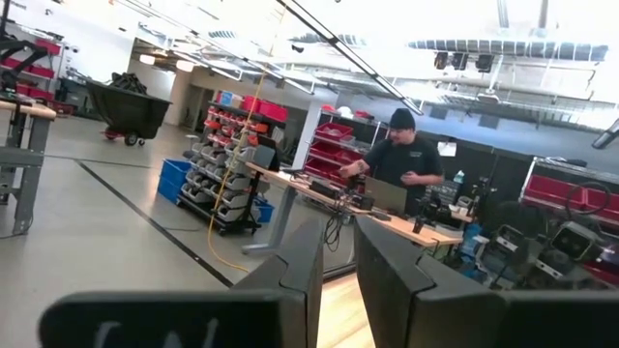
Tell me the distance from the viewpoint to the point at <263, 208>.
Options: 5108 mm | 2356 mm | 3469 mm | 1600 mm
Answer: 3469 mm
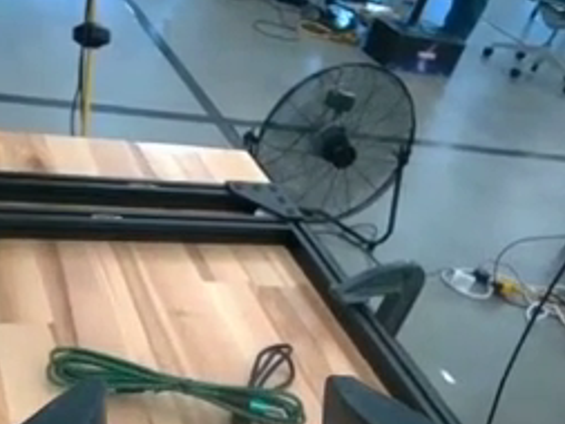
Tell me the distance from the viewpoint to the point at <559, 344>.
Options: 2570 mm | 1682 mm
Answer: 2570 mm
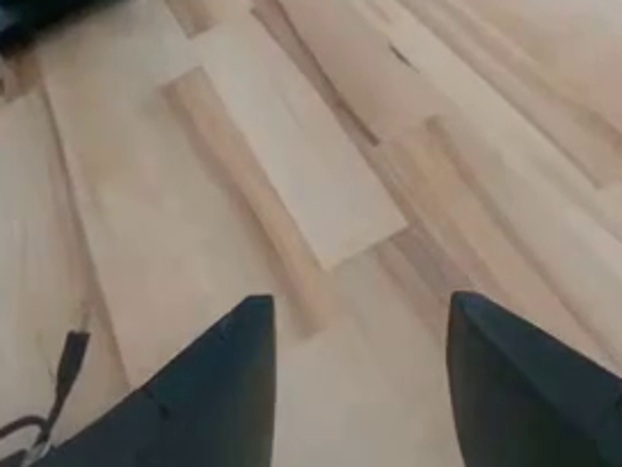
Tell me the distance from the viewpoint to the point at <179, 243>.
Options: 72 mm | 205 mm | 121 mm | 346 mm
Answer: 346 mm
